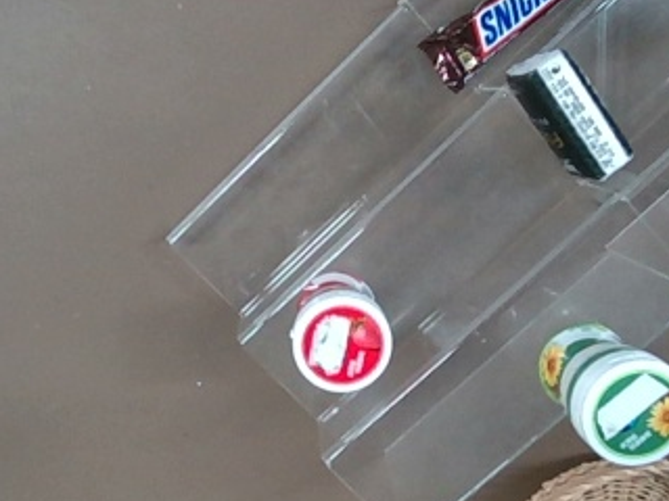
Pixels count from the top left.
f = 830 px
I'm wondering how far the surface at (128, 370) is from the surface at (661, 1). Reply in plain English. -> The distance from the surface at (661, 1) to the surface at (128, 370) is 454 mm.
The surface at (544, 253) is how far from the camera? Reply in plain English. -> In this image, the depth of the surface at (544, 253) is roughly 604 mm.
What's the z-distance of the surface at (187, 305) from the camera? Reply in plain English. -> From the lens, the surface at (187, 305) is about 606 mm away.
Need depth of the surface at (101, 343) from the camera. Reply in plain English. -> The picture puts the surface at (101, 343) at a depth of 607 mm.
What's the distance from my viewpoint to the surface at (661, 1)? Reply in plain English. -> The distance from the camera to the surface at (661, 1) comes out to 580 mm.
